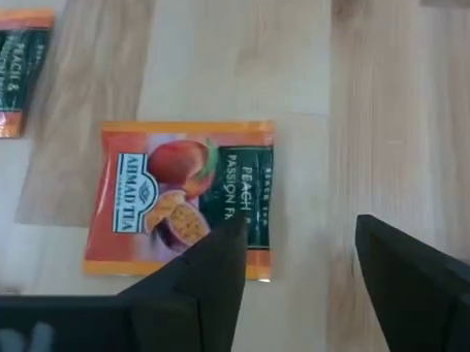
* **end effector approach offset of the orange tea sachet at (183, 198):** 2.9 centimetres
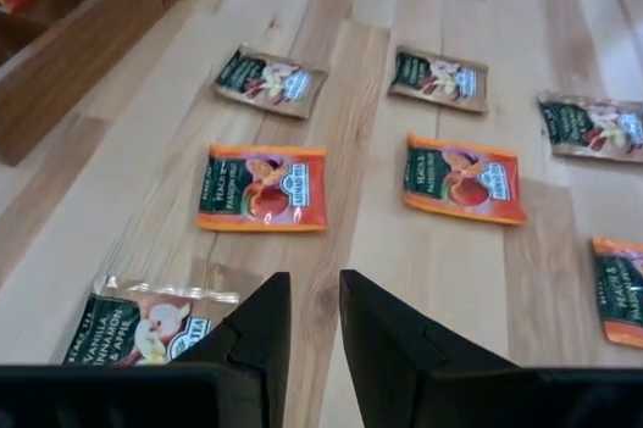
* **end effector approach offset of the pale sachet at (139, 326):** 6.7 centimetres
